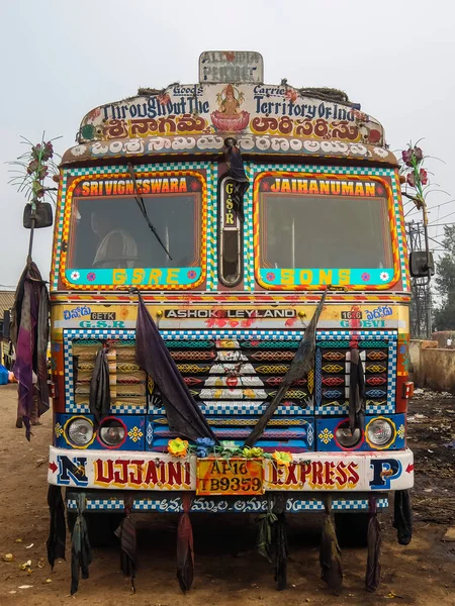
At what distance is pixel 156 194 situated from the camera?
502 centimetres

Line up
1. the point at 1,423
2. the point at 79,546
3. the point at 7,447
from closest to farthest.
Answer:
the point at 79,546 < the point at 7,447 < the point at 1,423

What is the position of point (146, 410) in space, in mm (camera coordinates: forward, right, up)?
(4742, -544, -720)

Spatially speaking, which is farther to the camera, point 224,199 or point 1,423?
point 1,423

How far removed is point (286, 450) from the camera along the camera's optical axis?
15.3 feet

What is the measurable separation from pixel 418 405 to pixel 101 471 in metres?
12.0

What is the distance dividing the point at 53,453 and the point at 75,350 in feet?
2.27

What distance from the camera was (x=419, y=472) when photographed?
29.2 feet

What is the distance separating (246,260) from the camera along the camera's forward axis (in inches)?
191

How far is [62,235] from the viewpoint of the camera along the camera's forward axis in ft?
16.4

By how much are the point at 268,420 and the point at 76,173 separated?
7.22 feet

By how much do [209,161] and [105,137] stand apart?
2.62ft

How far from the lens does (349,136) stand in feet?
16.7

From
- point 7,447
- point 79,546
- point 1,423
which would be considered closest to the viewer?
point 79,546

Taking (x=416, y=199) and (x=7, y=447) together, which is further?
(x=7, y=447)

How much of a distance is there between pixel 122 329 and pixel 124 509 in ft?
3.87

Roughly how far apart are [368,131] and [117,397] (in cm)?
259

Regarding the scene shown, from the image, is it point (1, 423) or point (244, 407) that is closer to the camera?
point (244, 407)

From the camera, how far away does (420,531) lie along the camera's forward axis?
20.7 feet

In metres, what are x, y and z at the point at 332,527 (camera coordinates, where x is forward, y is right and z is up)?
(4.66, 0.69, -1.48)

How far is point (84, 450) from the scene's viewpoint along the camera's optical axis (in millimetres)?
4648

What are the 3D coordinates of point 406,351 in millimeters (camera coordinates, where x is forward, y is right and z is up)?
(4824, 1220, -333)

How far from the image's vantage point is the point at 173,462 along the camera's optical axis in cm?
455
